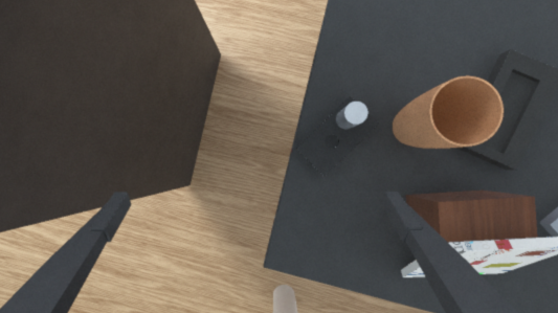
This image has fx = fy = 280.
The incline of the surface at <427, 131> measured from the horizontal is 90°.
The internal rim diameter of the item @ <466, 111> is 7.1 cm.
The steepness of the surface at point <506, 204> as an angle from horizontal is 0°.
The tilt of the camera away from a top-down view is 2°.
